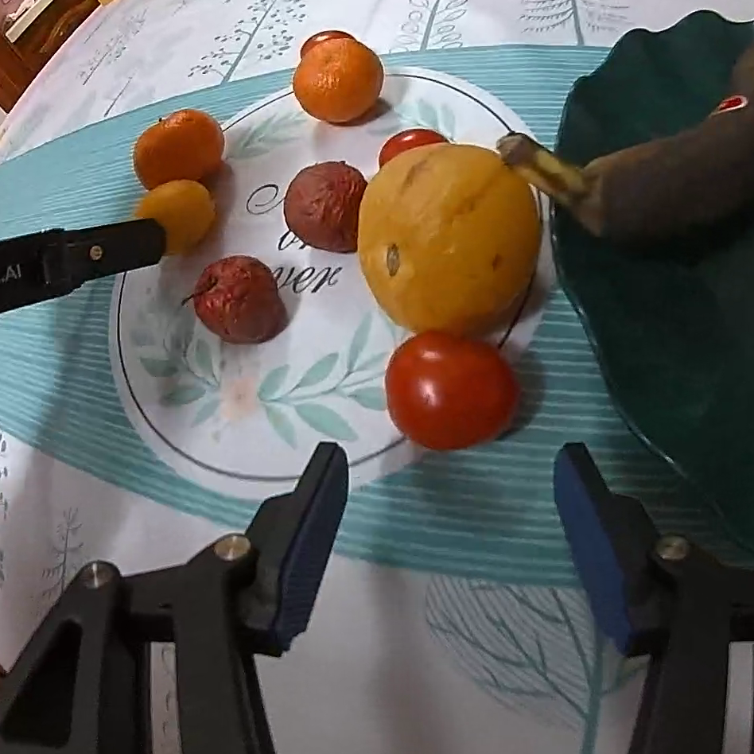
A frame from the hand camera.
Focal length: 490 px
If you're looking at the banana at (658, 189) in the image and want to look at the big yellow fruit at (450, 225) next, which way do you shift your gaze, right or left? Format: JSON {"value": "left"}
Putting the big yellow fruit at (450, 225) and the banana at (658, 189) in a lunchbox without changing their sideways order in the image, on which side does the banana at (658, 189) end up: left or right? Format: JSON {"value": "right"}
